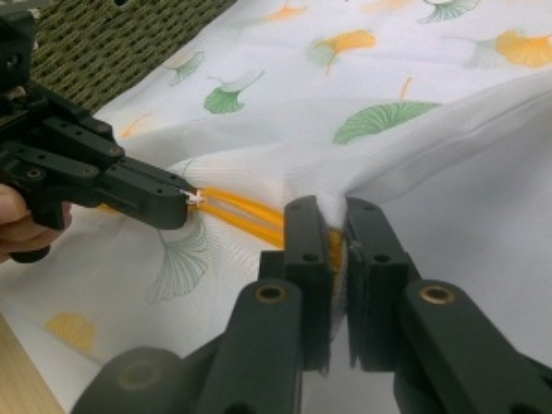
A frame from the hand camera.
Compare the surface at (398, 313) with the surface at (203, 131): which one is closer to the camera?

the surface at (398, 313)

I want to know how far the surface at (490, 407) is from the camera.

4.7 centimetres

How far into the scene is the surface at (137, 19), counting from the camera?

41.8 centimetres

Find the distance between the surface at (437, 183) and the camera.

21.8 centimetres

